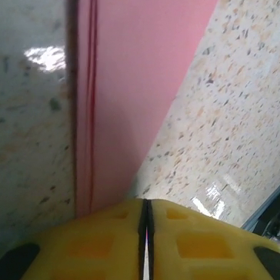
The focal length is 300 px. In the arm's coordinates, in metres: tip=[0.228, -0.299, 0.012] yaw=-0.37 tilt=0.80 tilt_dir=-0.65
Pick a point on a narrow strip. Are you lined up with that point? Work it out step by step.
Narrow strip: pixel (149, 35)
Where the gripper would land if it went straight down: (136, 204)
Offset right in the picture ≈ 0.005 m
Offset up in the picture ≈ 0.058 m
Picture right, in the arm's axes = (cos(yaw), sin(yaw)) = (cos(-0.37), sin(-0.37)) = (0.932, -0.362)
Picture up, in the arm's axes = (-sin(yaw), cos(yaw)) = (0.362, 0.932)
Move = offset right × picture right + offset up × picture up = 0.005 × (0.932, -0.362) + 0.058 × (0.362, 0.932) = (0.026, 0.052) m
Goal = tip + move = (0.228, -0.299) + (0.026, 0.052) = (0.254, -0.247) m
Distance to move = √(0.026² + 0.052²) = 0.058 m
Lined up (within 0.02 m)? 0.058 ≥ 0.02, so no
